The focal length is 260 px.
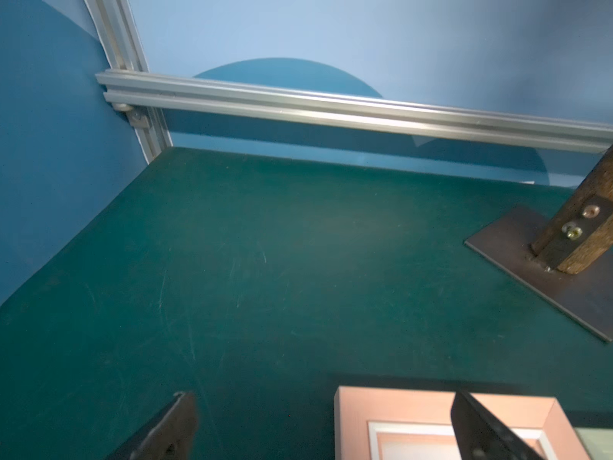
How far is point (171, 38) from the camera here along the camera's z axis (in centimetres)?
37.2

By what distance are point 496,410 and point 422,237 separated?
178 millimetres

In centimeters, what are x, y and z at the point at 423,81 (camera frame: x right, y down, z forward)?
(16.7, -19.7, 35.9)

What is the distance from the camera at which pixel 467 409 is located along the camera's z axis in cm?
8.2

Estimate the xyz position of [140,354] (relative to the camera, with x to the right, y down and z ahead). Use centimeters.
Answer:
(-12.5, 8.9, 20.2)

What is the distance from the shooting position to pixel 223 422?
0.172 meters

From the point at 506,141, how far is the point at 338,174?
0.245 m

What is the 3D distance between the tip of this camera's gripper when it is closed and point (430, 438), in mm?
117

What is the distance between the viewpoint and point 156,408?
0.575 ft

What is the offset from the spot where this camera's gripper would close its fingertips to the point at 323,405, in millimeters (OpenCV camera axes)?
(6, 63, 85)

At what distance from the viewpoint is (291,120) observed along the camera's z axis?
1.219 feet

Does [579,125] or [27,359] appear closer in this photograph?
[27,359]

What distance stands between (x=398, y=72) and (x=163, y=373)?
419 mm

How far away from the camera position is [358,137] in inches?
16.23

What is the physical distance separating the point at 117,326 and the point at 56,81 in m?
0.282

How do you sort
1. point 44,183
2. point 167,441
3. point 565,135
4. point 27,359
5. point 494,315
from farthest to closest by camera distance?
1. point 565,135
2. point 44,183
3. point 494,315
4. point 27,359
5. point 167,441

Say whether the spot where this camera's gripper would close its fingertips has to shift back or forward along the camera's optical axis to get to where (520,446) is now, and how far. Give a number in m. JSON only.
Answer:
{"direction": "back", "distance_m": 0.027}

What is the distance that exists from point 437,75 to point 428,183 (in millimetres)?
139

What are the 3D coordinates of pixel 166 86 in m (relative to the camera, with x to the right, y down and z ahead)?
(-0.186, -0.180, 0.365)

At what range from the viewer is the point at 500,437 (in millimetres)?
68

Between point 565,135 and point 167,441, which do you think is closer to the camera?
point 167,441

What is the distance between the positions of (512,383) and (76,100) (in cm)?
53.5

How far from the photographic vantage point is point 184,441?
0.085 meters

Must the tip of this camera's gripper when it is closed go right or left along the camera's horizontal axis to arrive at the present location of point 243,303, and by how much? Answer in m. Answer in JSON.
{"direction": "left", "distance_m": 0.063}

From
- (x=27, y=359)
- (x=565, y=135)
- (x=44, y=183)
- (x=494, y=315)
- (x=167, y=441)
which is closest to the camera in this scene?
(x=167, y=441)

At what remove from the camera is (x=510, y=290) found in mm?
249

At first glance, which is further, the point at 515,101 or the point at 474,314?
the point at 515,101
